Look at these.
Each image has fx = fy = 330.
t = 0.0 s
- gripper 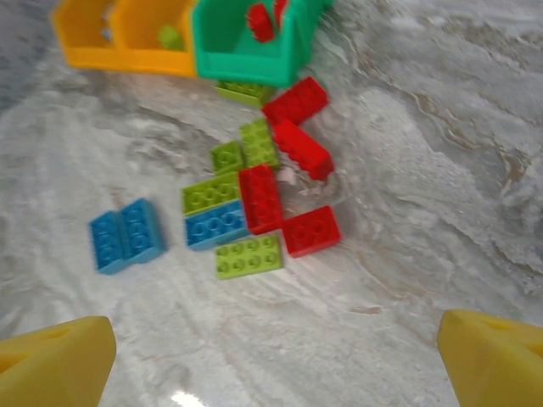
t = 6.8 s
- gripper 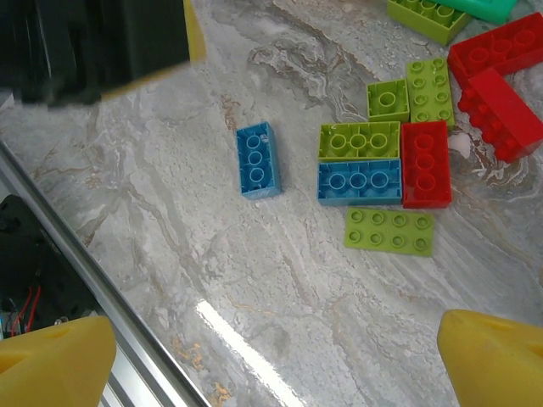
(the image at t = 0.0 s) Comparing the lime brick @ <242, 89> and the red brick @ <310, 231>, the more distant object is the lime brick.
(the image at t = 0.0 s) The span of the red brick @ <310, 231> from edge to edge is 4.8 cm.
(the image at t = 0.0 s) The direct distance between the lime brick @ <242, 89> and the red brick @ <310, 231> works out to 19.1 cm.
